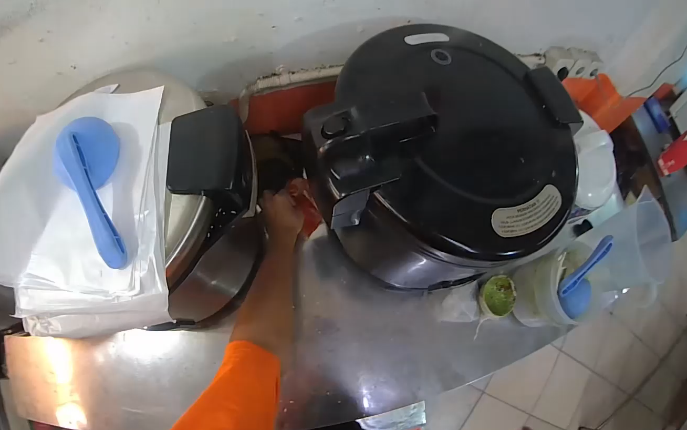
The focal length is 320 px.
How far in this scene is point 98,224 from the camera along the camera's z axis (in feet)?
0.859

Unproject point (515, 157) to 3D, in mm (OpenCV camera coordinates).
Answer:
(225, -72, 373)

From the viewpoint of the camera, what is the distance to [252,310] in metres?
0.422

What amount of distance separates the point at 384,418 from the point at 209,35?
4.633ft

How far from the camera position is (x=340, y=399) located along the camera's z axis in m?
0.577

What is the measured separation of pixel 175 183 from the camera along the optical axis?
316 mm

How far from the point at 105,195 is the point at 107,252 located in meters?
0.084

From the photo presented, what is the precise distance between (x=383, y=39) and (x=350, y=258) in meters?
0.420

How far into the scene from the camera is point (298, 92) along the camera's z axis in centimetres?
69.5

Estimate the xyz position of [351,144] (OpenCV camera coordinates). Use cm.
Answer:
(0.9, -7.2, 33.1)

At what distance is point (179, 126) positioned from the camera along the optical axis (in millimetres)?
332

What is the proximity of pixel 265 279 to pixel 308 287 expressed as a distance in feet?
0.616

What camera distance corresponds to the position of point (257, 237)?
62.9 cm

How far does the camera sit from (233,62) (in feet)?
1.626

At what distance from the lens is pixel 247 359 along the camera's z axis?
0.323 m

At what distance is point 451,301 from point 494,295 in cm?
11.2

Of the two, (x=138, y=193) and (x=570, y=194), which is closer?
(x=138, y=193)

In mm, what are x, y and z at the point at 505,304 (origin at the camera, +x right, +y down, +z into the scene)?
(360, 194, 628)

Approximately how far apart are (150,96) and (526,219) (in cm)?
49.4
